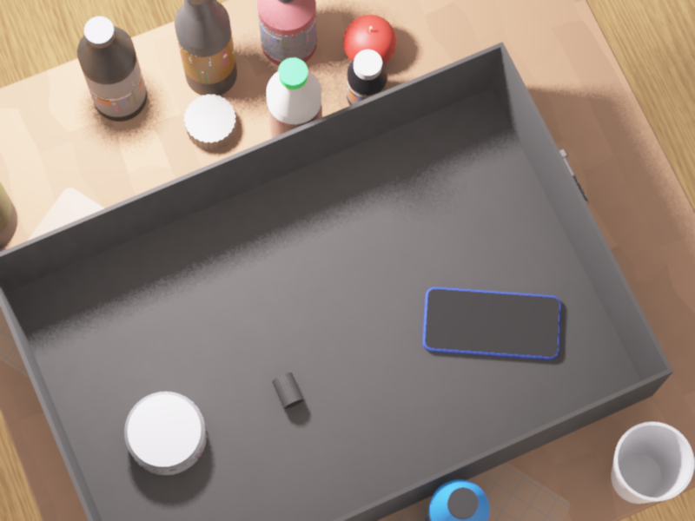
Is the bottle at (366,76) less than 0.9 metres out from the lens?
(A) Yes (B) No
(B) No
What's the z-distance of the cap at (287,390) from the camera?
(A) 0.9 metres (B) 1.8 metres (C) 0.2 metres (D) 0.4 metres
(B) 1.8 metres
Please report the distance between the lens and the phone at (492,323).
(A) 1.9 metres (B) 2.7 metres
(A) 1.9 metres
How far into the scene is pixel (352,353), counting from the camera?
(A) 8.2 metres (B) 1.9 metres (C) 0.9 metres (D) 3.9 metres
(B) 1.9 metres
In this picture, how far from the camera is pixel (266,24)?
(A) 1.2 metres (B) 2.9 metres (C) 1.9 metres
(C) 1.9 metres
